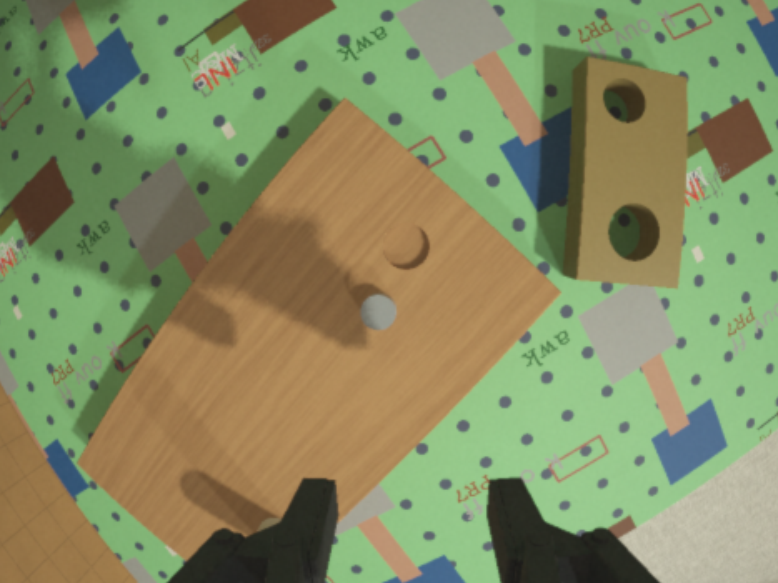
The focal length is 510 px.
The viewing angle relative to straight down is 7 deg.
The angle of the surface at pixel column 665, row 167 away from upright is 90 deg.
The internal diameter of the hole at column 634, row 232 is 0.9 inches.
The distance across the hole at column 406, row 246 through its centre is 0.7 inches.
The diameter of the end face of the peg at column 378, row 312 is 0.5 inches.
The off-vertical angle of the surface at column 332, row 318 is 90 deg.
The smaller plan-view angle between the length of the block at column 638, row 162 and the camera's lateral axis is 87 deg.
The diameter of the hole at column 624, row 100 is 0.8 inches.
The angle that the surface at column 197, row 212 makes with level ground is 0 deg.
